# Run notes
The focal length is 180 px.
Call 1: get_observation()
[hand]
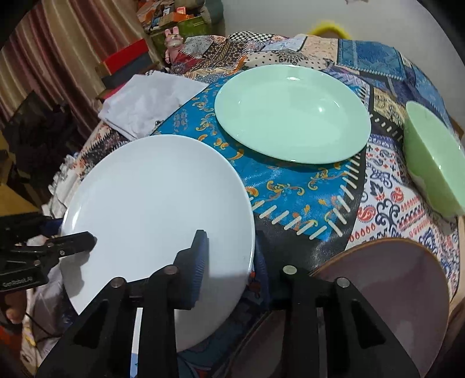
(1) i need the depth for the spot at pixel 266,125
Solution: 17.2cm, roughly.
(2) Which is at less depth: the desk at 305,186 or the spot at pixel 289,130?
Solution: The desk at 305,186.
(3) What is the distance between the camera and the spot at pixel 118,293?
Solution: The spot at pixel 118,293 sits about 5.7cm away.
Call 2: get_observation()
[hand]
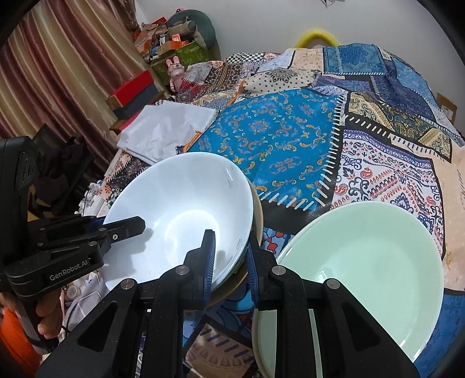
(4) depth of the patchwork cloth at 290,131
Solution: Approximately 24.9cm.
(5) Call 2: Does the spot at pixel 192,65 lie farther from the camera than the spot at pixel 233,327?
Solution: yes
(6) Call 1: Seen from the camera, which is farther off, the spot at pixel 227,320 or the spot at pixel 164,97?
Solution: Farther: the spot at pixel 164,97
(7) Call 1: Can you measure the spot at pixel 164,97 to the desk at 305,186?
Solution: About 53.2cm, straight-line.
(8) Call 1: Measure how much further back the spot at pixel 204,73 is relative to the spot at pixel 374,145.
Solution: The spot at pixel 204,73 is 42.9cm farther back.
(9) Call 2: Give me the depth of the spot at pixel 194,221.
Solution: Looks like 16.4cm.
